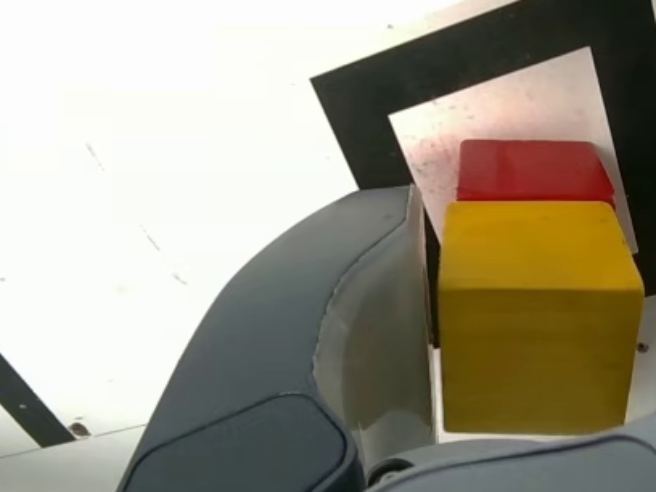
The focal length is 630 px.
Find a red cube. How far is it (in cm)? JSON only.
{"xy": [533, 172], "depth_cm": 16.8}
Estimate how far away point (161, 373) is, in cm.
25.1
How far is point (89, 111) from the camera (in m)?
0.198
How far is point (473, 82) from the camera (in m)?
0.183
